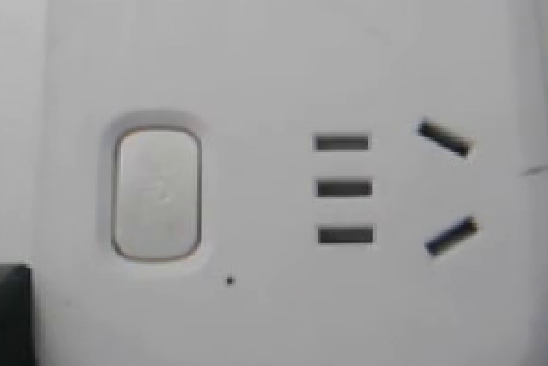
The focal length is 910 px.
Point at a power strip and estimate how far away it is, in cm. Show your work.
Location: (300, 249)
Edges: (49, 84), (539, 84)
Apparent size = 539 - 49 = 490 px
Real size ≈ 7.0 cm
Distance = focal length × real size / apparent size = 910 × 7.0 / 490 = 13.0 cm
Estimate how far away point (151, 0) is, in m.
0.13
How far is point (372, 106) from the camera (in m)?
0.13
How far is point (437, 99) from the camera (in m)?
0.13
